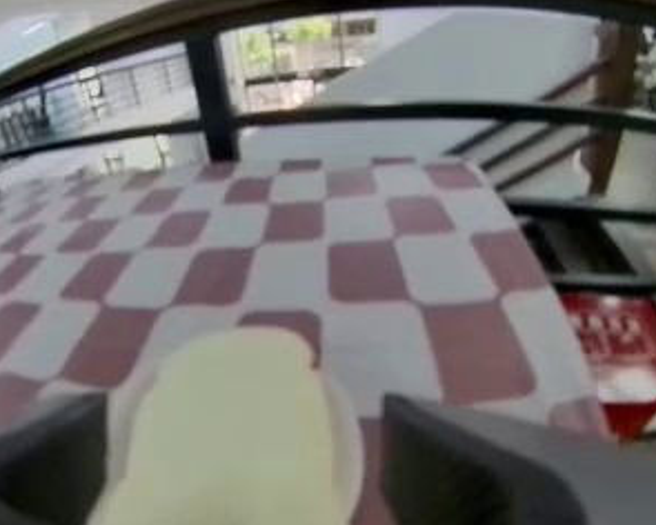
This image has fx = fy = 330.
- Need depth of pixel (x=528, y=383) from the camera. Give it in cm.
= 20.5
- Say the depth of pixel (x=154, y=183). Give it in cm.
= 47.9
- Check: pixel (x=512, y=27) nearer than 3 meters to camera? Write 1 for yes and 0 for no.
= 1
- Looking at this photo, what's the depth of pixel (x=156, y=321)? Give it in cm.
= 24.5
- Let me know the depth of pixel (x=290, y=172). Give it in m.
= 0.469
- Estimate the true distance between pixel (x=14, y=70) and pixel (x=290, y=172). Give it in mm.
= 771
